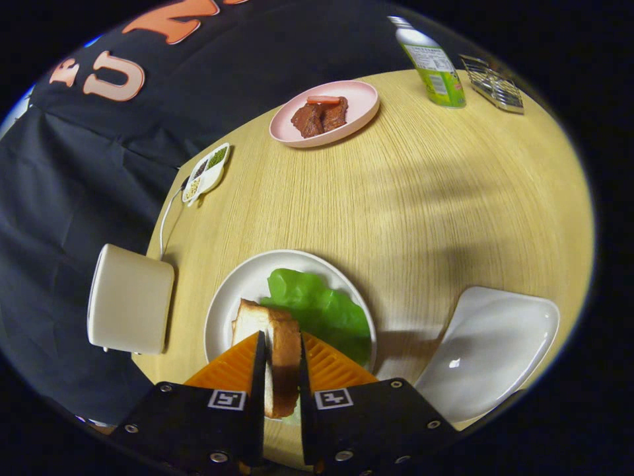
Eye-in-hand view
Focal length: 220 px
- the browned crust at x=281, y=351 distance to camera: 10.1 cm
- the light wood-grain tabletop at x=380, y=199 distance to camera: 21.0 cm
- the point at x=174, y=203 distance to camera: 52.4 cm
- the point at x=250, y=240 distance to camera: 28.0 cm
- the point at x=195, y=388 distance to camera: 5.6 cm
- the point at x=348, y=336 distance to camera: 14.4 cm
